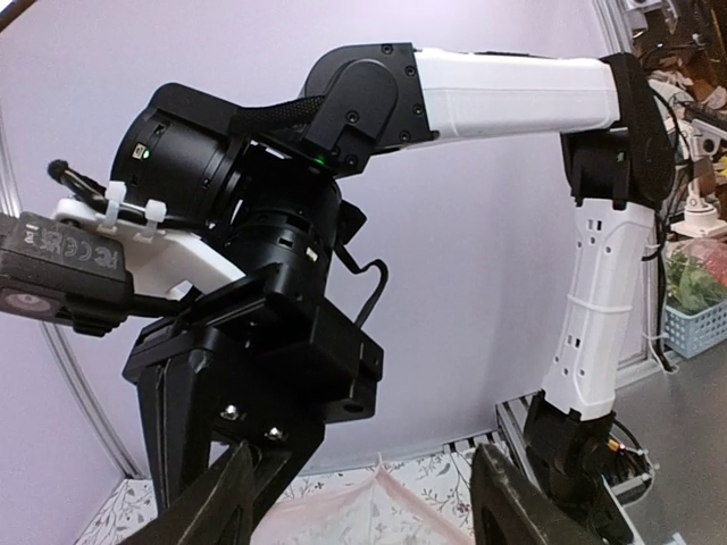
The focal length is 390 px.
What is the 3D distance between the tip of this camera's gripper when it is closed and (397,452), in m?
0.528

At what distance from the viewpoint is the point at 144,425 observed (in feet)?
0.387

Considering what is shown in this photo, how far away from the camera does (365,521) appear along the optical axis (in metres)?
0.419

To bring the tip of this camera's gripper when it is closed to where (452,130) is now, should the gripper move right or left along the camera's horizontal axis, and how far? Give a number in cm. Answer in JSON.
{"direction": "right", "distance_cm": 5.2}

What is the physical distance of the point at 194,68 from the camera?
462 mm

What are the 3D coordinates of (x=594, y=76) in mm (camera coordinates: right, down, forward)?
(175, -143, 230)

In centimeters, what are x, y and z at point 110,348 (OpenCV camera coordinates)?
(-44.0, 14.1, 57.6)

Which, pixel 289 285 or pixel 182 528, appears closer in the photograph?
pixel 182 528

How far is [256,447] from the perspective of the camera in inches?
5.17

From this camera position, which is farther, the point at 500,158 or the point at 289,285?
the point at 500,158

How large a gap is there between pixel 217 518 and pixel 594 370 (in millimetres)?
321

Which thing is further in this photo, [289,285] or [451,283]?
[451,283]

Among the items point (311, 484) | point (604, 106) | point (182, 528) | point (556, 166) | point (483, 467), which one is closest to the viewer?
point (182, 528)

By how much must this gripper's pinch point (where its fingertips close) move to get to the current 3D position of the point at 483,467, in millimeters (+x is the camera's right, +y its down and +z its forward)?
(30, -2, -9)

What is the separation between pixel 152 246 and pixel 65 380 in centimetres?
70.2

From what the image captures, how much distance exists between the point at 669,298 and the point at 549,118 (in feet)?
1.904

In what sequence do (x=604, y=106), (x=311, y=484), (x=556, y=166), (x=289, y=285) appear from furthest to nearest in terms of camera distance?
(x=311, y=484), (x=556, y=166), (x=604, y=106), (x=289, y=285)

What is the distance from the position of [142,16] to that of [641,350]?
96.6 cm

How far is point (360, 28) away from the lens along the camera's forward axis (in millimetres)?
443

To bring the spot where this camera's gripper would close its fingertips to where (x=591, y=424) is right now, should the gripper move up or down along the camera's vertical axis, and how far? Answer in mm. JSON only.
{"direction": "down", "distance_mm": 88}

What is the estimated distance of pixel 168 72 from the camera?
464 mm

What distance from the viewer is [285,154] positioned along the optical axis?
195 millimetres

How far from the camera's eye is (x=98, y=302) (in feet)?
0.310

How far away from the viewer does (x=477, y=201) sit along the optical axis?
0.492m

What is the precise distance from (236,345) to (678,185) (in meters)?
0.622

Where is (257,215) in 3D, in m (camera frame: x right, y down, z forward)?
(-0.049, -0.025, 0.180)

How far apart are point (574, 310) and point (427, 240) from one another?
237mm
